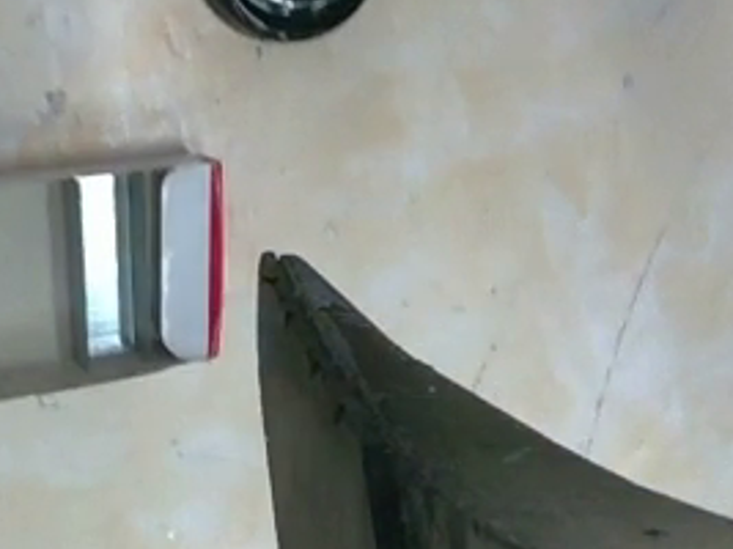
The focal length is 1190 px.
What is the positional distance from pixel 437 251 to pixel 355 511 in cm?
16.1

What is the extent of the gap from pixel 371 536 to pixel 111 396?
0.462 feet

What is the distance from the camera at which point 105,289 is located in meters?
0.215

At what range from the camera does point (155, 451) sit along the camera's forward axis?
0.767ft

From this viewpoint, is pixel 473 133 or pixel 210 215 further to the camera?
pixel 473 133

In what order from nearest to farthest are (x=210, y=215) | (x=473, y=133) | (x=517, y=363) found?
(x=210, y=215)
(x=473, y=133)
(x=517, y=363)

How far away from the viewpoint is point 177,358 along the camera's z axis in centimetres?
22.3

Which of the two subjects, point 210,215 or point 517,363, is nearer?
point 210,215

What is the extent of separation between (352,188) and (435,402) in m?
0.142

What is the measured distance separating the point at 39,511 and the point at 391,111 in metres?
0.104

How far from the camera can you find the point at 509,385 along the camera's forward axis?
278mm

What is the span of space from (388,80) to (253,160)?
3.3cm

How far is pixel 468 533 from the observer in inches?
2.85

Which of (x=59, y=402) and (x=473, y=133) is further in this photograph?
(x=473, y=133)

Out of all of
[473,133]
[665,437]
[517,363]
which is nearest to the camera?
[473,133]

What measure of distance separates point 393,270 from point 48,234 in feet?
0.251

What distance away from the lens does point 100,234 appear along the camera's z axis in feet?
0.693

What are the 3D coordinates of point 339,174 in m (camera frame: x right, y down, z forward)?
(-0.006, -0.020, 0.239)

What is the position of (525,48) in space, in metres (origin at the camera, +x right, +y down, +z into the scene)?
(0.032, -0.047, 0.255)

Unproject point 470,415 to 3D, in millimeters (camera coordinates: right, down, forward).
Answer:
(8, 11, 100)

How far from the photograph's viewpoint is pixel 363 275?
0.816 feet

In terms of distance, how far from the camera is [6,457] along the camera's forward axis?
8.56 inches

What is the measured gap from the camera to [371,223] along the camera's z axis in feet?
0.808
